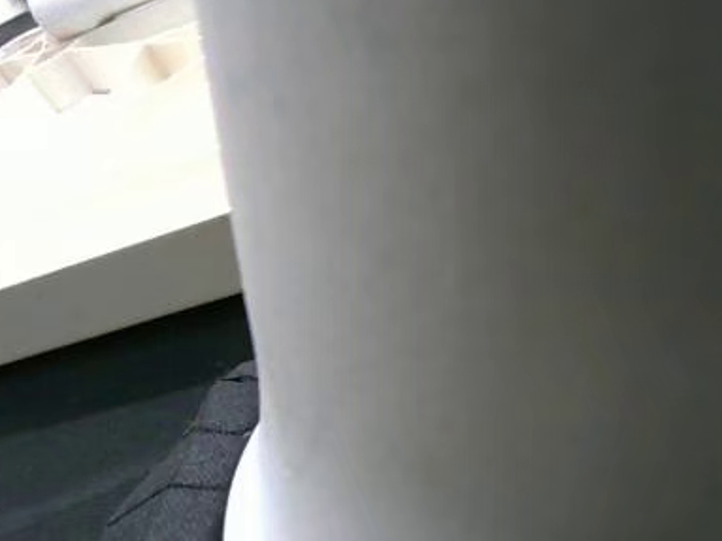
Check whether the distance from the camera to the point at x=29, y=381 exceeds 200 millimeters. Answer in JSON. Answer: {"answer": true}
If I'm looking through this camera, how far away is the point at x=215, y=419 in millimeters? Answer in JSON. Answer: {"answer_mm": 87}
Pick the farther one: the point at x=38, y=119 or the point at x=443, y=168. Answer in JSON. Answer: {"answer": "point at x=38, y=119"}
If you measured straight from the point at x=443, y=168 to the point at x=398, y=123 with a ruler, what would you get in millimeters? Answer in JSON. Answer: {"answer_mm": 4}
